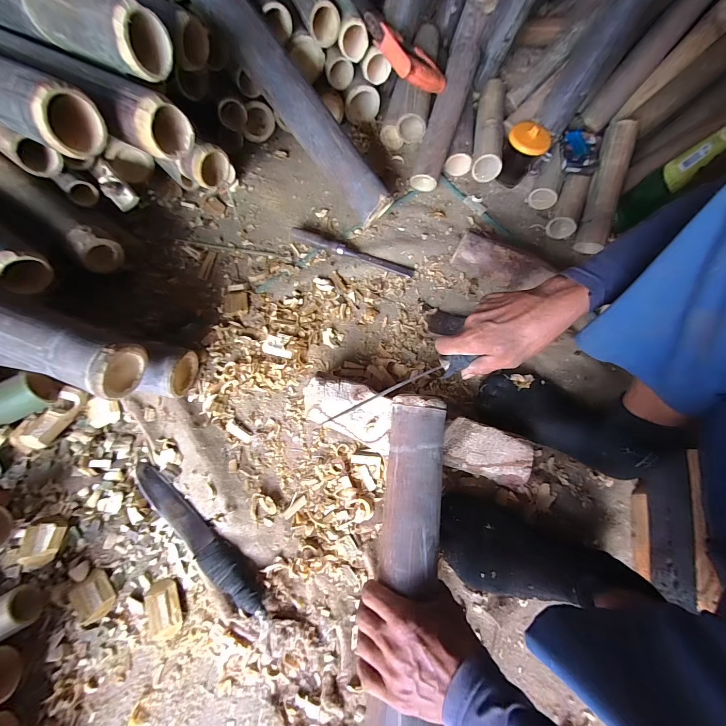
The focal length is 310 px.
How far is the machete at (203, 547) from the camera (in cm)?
43.2
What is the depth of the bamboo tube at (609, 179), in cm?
59.5
